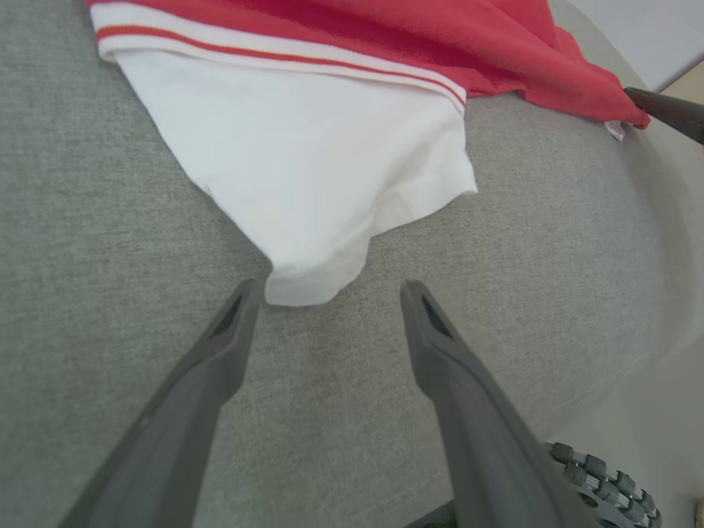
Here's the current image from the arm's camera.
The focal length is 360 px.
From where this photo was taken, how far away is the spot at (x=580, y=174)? Around 23.3 cm.
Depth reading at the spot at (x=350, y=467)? That's 11.8 cm.
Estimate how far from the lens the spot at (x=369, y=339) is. Looks like 13.1 cm.
